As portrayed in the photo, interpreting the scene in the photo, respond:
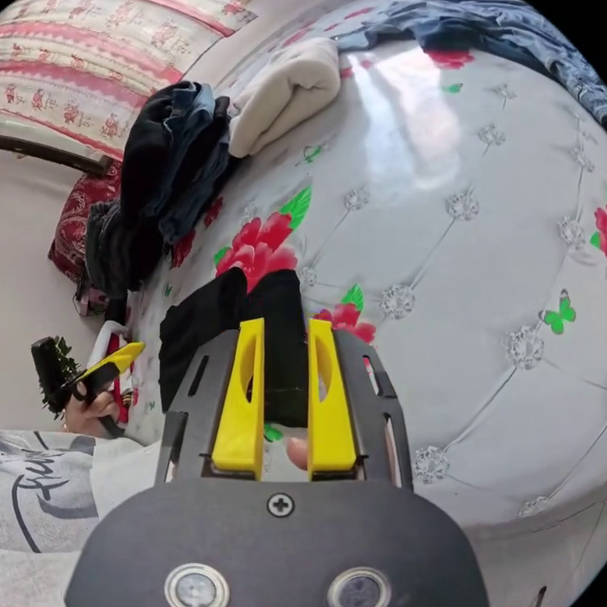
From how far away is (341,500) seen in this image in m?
0.042

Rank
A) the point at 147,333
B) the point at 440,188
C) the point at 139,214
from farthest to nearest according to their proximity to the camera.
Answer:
the point at 147,333 → the point at 139,214 → the point at 440,188

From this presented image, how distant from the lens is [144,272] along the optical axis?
751 millimetres

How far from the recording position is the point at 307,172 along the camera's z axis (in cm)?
34.2

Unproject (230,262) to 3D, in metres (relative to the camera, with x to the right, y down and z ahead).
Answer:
(-0.134, -0.078, 0.410)

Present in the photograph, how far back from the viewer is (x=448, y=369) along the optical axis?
0.166 m

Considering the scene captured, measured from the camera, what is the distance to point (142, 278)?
773 mm

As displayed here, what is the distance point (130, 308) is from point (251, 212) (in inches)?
35.55

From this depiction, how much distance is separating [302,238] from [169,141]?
381 mm

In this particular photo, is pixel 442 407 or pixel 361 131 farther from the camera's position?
pixel 361 131

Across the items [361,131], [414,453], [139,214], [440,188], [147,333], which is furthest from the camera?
[147,333]

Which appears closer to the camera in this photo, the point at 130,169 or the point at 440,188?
the point at 440,188

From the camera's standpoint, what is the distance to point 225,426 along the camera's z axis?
0.206 feet

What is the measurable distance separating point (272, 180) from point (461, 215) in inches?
12.96

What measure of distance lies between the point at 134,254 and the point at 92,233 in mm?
171

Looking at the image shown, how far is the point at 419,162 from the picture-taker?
0.751 feet

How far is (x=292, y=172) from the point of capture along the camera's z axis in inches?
14.52

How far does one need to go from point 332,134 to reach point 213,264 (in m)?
0.338

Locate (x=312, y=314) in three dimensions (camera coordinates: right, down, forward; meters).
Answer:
(0.010, 0.012, 0.266)

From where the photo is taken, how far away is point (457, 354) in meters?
0.166

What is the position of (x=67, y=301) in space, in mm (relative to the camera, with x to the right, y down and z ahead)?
(-1588, -66, 1032)

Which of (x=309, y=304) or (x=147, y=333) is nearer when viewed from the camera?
(x=309, y=304)

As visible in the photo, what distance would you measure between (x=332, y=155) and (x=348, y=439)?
37.4cm
